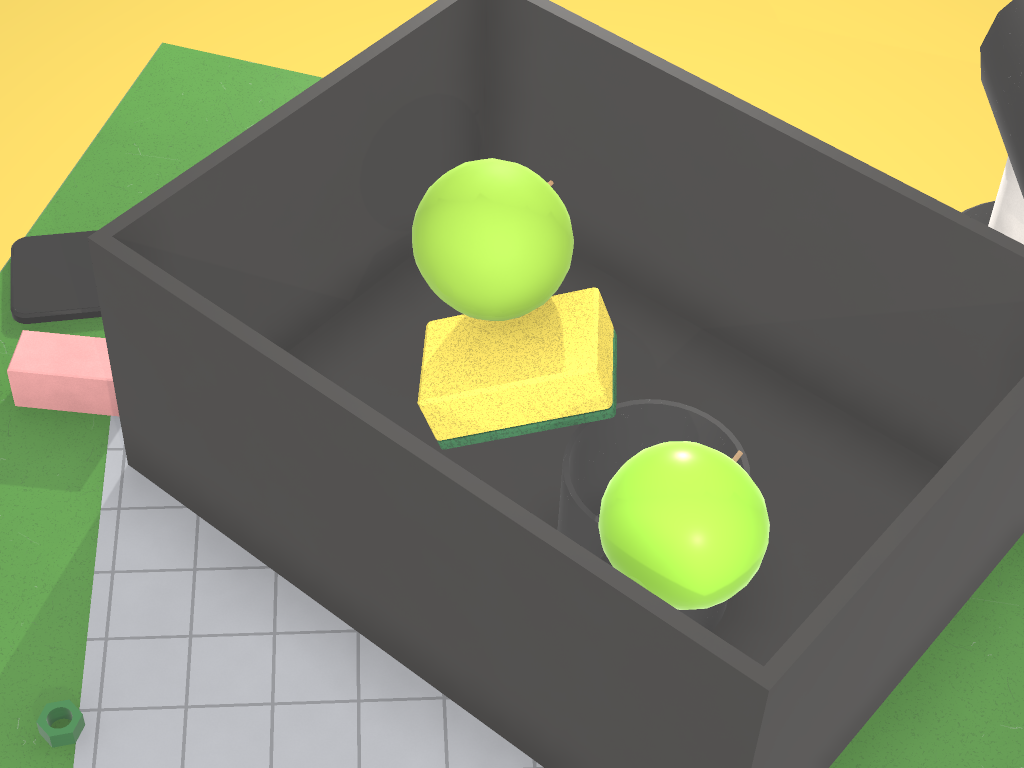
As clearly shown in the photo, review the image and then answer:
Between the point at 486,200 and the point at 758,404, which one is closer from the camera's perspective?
the point at 486,200

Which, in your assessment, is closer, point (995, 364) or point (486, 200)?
point (486, 200)

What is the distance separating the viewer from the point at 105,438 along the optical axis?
42.17 inches

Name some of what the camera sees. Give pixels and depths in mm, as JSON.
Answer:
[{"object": "sponge", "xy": [519, 371], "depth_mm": 948}]

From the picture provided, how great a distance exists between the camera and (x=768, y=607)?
100.2 centimetres

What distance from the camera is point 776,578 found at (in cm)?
101.5

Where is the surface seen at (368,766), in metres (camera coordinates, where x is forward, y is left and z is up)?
(0.933, 0.070, -0.185)

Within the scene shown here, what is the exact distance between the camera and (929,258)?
3.234 ft

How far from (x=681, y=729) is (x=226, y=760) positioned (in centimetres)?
23.8

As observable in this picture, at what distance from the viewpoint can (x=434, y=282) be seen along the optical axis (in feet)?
3.109

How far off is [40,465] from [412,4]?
4.813ft

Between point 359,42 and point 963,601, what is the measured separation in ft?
4.991

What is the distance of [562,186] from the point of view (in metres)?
1.148

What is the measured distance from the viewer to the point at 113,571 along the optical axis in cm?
100.8

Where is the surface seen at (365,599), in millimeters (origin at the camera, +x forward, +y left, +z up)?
(959, 73, -107)

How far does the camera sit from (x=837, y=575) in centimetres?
101.7

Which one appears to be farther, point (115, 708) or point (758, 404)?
point (758, 404)

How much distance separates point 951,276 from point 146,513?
442 millimetres
